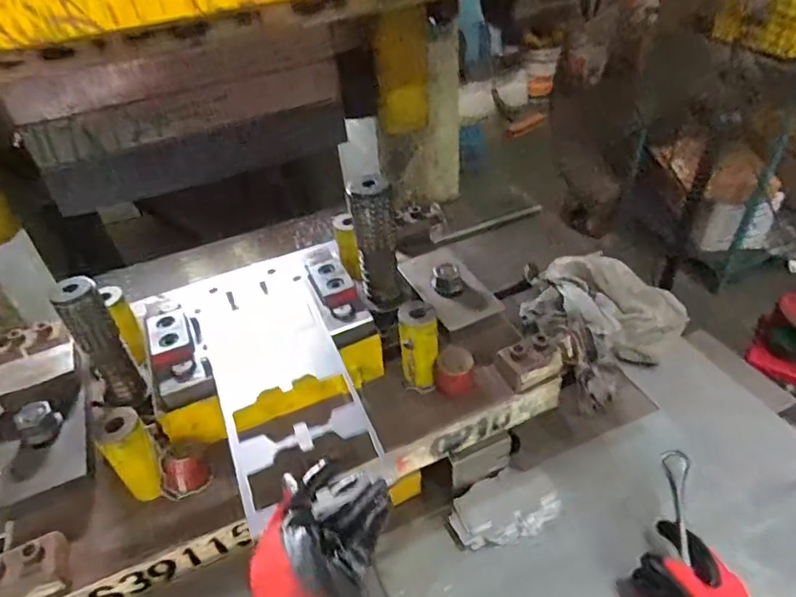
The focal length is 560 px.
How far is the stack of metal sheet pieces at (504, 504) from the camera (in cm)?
62.3
